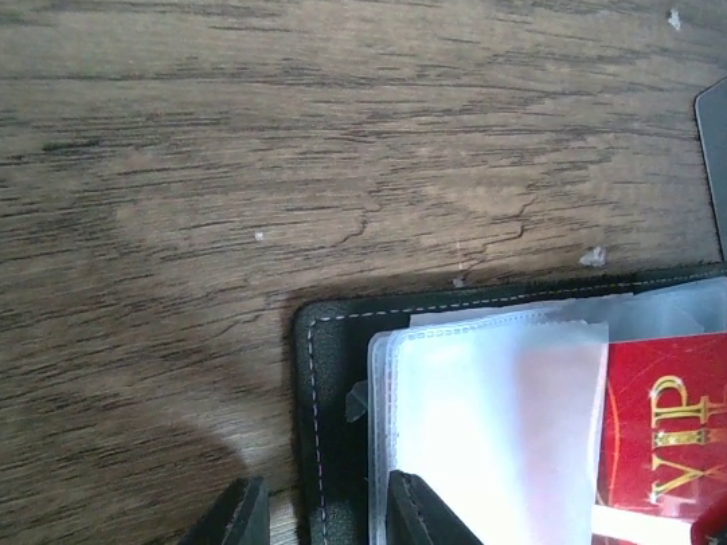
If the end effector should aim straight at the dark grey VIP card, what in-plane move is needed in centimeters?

12.5 cm to the right and 6.3 cm up

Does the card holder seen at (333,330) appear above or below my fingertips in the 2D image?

above

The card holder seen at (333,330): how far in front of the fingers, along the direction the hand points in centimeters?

approx. 1.8 cm

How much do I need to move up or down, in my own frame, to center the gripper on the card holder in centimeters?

2.7 cm up

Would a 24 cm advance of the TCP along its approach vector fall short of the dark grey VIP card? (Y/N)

N

